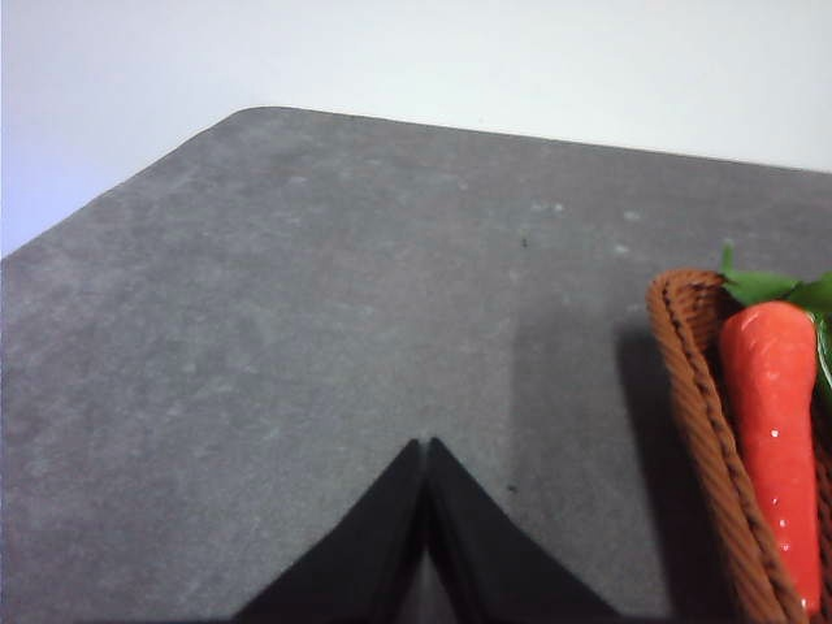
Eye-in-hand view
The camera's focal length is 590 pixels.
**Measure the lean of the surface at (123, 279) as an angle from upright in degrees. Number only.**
90

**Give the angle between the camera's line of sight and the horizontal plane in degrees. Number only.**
34

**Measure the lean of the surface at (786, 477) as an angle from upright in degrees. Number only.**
75

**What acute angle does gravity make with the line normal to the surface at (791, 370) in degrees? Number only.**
34

